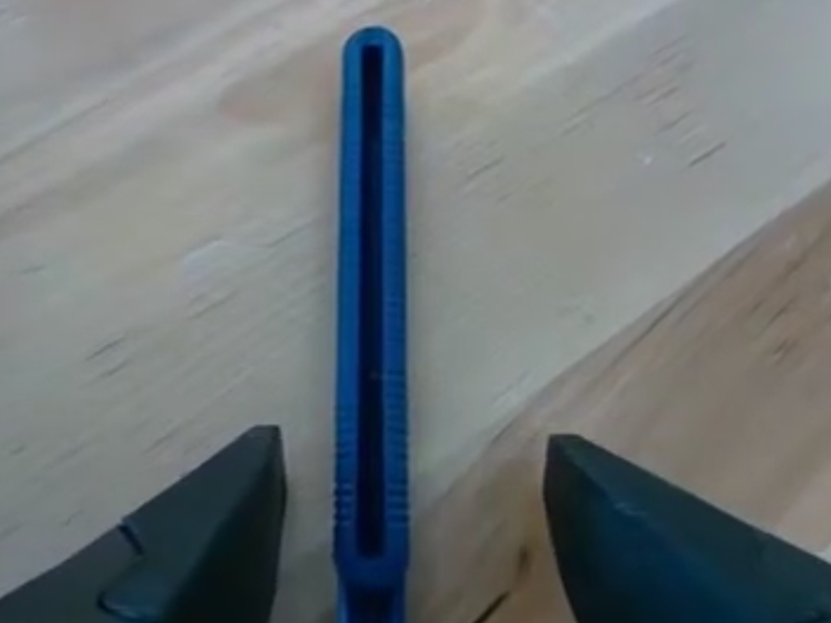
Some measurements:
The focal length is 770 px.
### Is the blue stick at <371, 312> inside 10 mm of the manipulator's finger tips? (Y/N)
N

